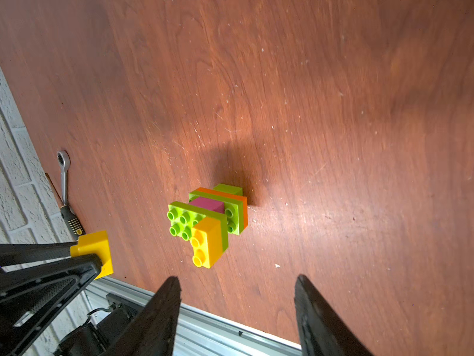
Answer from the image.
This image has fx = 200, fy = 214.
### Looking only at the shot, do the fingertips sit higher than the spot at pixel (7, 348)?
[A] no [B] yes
[B]

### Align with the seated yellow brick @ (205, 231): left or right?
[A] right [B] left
[B]

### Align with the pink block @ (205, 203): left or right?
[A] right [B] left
[B]

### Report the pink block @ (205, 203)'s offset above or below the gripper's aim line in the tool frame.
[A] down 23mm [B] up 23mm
[A]

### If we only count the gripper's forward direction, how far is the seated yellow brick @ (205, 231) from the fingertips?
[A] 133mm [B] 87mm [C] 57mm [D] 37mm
[C]

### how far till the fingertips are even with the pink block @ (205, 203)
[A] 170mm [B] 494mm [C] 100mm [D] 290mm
[C]

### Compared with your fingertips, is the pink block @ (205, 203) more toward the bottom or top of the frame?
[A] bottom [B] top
[B]

